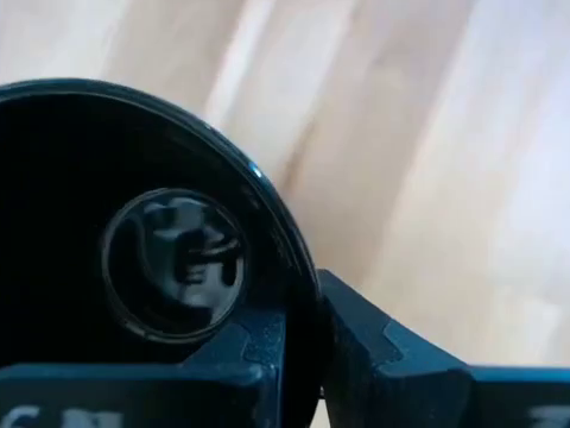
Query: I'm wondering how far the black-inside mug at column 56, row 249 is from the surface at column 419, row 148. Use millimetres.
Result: 156
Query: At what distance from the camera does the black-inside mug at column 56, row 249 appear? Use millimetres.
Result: 136
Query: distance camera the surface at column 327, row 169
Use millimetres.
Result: 174
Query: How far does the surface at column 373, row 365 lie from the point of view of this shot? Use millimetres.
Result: 60
